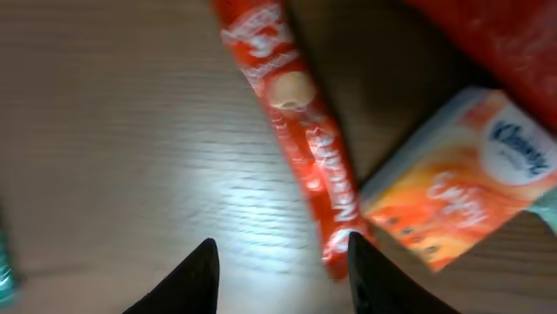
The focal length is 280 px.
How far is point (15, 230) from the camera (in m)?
0.192
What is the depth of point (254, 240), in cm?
17.4
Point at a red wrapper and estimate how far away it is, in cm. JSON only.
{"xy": [505, 35], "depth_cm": 10.2}
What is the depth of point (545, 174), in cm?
11.3
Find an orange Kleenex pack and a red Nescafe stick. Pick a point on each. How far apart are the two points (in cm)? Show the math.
Orange Kleenex pack: pixel (461, 200), depth ~ 11.9 cm
Red Nescafe stick: pixel (300, 112), depth ~ 13.0 cm
Difference in the image plane ~ 7.8 cm
Depth difference = 13.0 - 11.9 = 1.1 cm
Distance = sqrt(difference in the image plane**2 + depth difference**2) = sqrt(7.8**2 + 1.1**2) = 7.9 cm
